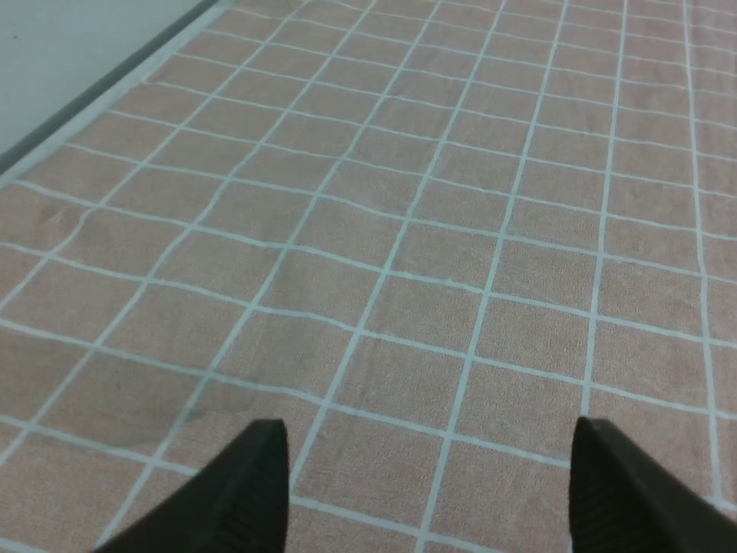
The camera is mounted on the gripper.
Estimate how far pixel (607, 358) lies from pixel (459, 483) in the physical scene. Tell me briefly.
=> Straight line: 8.9cm.
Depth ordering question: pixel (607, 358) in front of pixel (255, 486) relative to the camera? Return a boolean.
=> false
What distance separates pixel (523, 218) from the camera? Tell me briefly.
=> Looks like 34.8cm.
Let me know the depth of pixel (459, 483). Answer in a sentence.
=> The camera is 23.7cm from pixel (459, 483).
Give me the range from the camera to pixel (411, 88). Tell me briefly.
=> Estimated at 44.2cm.
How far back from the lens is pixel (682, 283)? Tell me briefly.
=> Around 31.8cm.
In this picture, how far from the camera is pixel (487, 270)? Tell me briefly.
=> 31.8cm.
